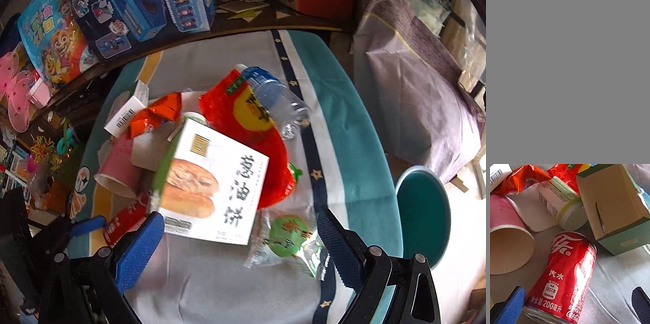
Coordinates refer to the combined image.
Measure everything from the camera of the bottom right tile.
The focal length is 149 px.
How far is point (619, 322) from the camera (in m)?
0.165
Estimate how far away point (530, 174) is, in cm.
19.3
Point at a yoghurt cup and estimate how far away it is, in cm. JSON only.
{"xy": [560, 201], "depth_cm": 19.9}
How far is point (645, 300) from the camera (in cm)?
8.7
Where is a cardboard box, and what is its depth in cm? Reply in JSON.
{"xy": [613, 205], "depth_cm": 14.5}
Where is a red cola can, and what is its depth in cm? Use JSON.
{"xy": [564, 283], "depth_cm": 12.2}
